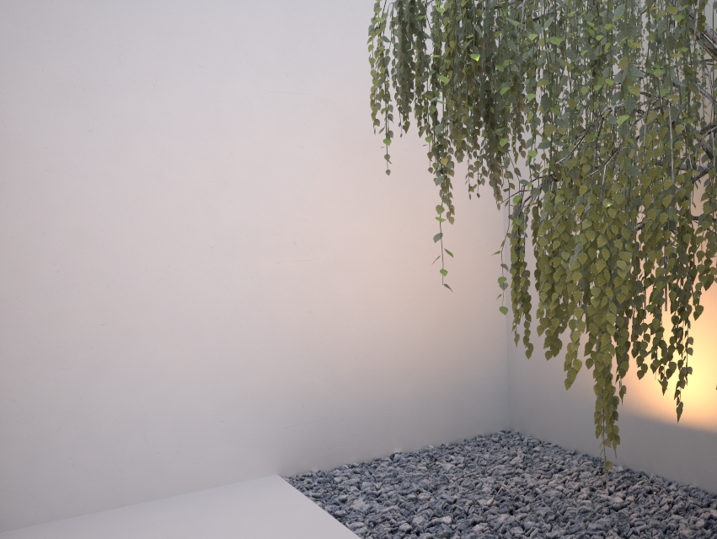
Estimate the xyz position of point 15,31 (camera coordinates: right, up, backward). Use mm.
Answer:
(-1424, 1000, -3565)

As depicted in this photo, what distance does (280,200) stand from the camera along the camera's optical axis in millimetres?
3964

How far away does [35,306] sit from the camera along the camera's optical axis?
3572 mm

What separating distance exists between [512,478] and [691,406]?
0.96m

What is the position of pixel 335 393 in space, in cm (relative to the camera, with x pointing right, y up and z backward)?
(-11, -69, -407)

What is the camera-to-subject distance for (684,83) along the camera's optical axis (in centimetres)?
138

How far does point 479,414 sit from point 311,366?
1.14 m

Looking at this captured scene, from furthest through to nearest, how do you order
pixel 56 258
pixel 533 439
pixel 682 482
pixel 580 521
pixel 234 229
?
pixel 533 439, pixel 234 229, pixel 56 258, pixel 682 482, pixel 580 521

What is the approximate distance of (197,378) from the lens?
3.81 meters

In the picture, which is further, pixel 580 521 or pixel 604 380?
pixel 580 521

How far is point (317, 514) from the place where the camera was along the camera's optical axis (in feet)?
10.6

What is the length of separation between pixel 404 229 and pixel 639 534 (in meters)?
2.24

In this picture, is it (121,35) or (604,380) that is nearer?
(604,380)

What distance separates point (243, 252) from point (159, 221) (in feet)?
1.33

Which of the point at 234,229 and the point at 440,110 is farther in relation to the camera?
the point at 440,110

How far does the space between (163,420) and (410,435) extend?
1.33m

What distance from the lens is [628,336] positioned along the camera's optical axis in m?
1.47

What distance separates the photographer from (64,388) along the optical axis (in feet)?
11.8

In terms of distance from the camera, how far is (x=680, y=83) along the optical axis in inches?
51.1

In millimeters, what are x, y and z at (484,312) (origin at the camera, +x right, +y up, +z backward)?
(773, -267, -4425)

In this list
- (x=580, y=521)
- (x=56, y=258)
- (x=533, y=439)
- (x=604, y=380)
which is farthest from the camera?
(x=533, y=439)

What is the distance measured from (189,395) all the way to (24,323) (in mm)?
757

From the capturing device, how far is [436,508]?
3230 mm
